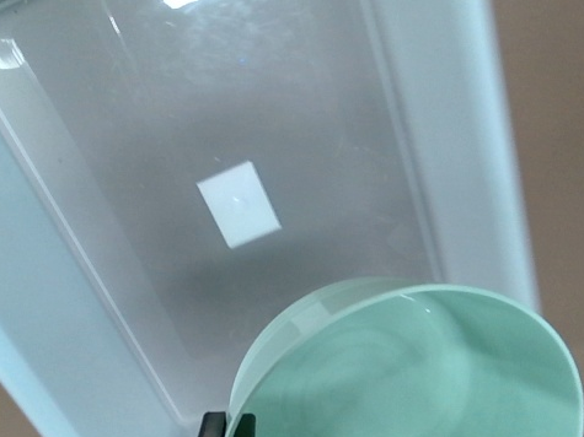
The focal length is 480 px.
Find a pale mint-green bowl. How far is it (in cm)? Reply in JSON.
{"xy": [438, 416], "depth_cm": 20.0}
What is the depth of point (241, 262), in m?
0.303
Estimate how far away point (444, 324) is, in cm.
19.0
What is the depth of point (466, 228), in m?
0.295
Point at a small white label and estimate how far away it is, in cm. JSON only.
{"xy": [240, 204], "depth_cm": 28.8}
